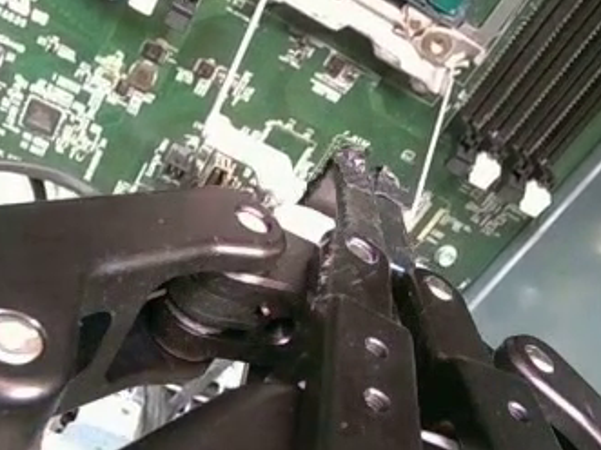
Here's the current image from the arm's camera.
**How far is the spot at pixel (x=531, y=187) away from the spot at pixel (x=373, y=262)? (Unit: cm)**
about 13.0 centimeters

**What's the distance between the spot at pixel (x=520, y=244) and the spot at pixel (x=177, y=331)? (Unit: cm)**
about 17.7 centimeters

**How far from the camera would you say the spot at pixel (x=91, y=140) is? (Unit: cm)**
about 24.1 centimeters

